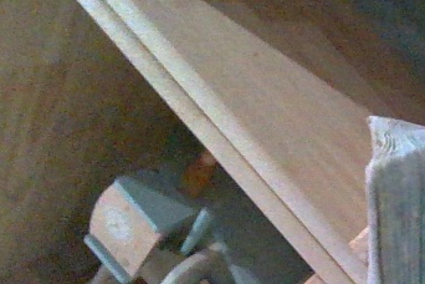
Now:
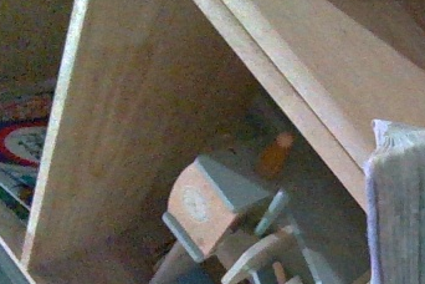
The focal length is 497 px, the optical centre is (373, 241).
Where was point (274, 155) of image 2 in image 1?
[195, 173]
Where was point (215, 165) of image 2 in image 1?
[136, 185]
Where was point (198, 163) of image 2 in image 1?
[118, 184]
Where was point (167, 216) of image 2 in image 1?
[89, 238]
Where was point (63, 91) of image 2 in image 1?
out of view
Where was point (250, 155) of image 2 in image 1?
[173, 173]
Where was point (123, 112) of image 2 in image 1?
[37, 133]
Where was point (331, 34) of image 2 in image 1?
[241, 57]
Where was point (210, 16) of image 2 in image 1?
[117, 41]
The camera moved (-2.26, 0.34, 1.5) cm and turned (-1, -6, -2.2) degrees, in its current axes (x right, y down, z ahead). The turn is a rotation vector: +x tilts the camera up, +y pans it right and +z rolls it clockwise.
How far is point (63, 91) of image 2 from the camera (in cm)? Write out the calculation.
In image 1: out of view, so can't triangulate
Estimated depth ~ 47.7 cm
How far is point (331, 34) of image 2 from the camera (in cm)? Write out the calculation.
In image 1: (241, 57)
Lens distortion: small
With the camera's turn undone = (241, 57) rotated by (1, 6, 2.2) degrees = (302, 47)
Parallax in x = 302 - 331 = -29 px
Pixels from centre = 302 - 373 = -71 px
Depth = (focal length * move right - pixels from centre * move ahead) / parallax = (497 * (-2.26) - (-71) * 1.5) / (-29) = (-1123.22 - (-106.5)) / (-29) = -1016.72 / (-29) = 35.1 cm
